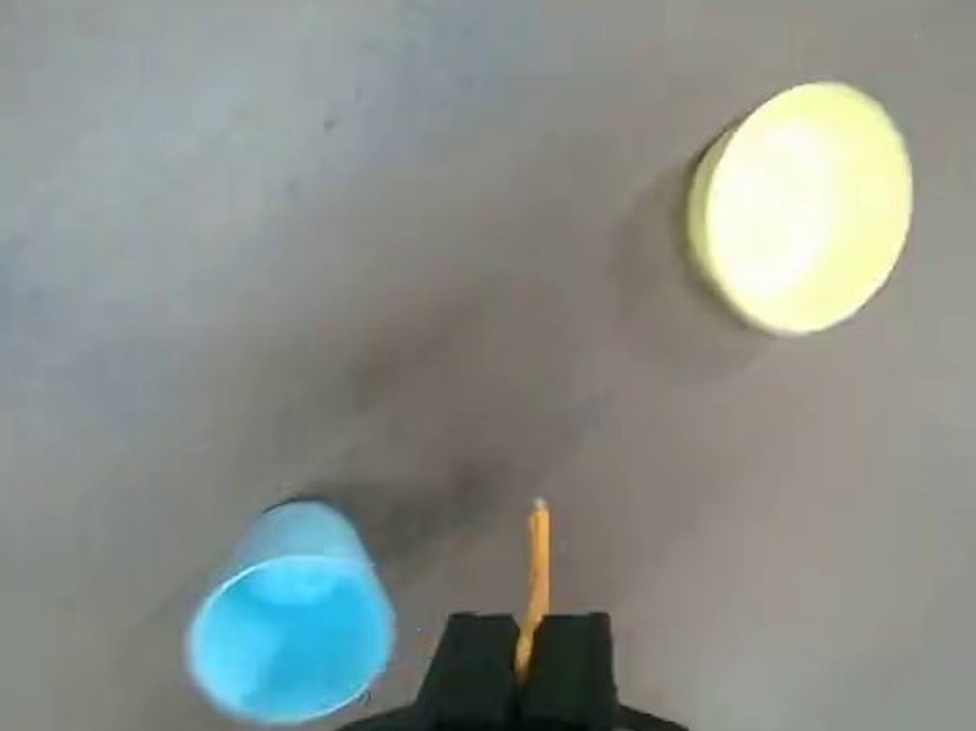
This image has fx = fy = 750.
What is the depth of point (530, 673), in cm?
12.4
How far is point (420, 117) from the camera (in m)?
0.342
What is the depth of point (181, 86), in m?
0.307
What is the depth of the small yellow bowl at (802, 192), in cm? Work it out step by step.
Physical size ~ 12.2 cm
Edge pixels: (710, 284), (901, 137)
Apparent size = sqrt((901 - 710)**2 + (284 - 137)**2) = 241 px
Distance = focal length * physical size / apparent size = 750 * 12.2 / 241 = 38.0 cm
